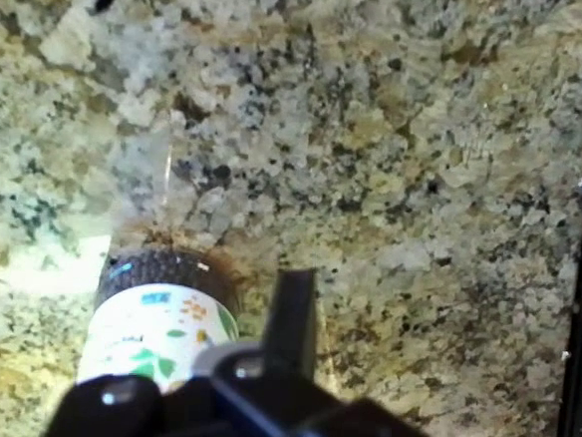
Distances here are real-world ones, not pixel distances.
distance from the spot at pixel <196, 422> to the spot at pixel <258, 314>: 283 millimeters
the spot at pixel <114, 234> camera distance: 360 millimeters
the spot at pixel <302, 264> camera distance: 377 millimeters
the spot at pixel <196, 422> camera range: 114 millimeters
